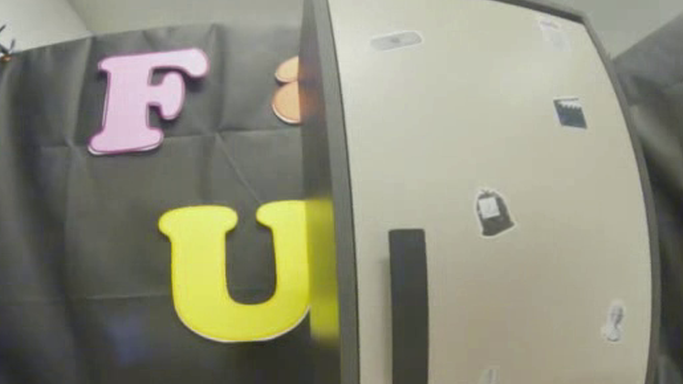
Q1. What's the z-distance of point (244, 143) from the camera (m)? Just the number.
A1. 0.947

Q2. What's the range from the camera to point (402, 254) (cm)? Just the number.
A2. 30.8

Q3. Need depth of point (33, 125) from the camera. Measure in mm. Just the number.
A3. 859

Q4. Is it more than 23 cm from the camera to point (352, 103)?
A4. yes

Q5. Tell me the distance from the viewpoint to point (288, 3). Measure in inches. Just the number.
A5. 96.5

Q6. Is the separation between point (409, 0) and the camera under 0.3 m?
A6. no

